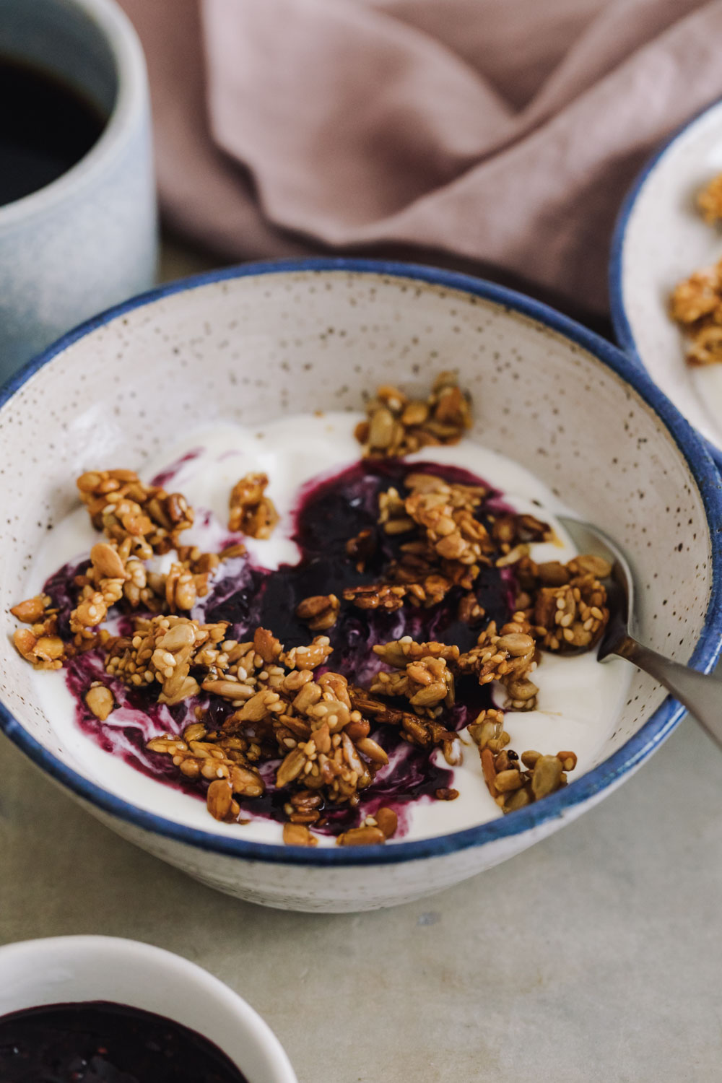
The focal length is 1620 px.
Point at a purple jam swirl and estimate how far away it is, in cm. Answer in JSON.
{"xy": [350, 638], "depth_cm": 29.5}
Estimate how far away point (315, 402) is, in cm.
33.9
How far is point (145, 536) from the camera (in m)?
0.305
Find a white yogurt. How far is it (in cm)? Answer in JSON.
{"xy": [287, 469], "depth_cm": 32.3}
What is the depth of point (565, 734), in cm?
28.2
